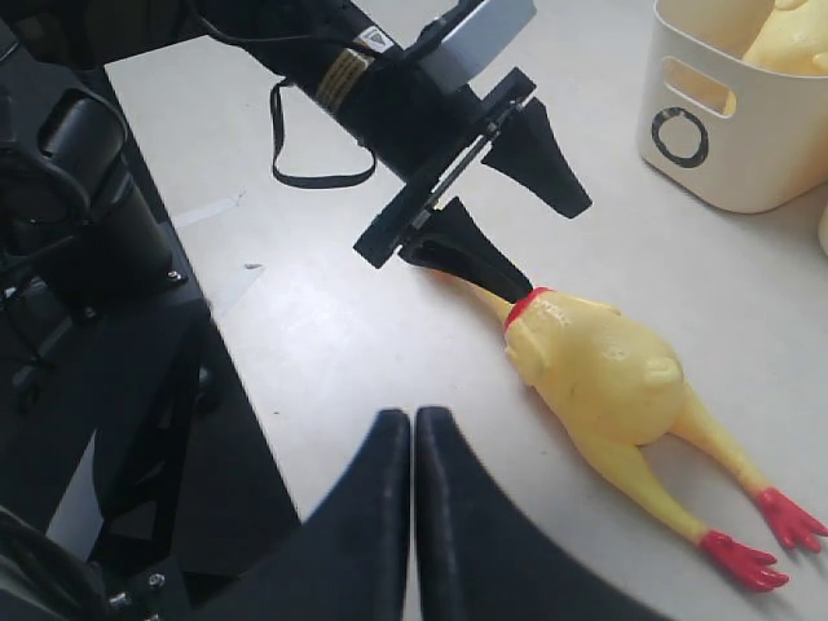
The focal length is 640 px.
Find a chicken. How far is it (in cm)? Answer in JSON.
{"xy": [611, 378], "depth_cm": 39.2}
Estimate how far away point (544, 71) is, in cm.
76.6
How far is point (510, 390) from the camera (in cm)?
47.0
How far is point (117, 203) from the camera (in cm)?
46.6
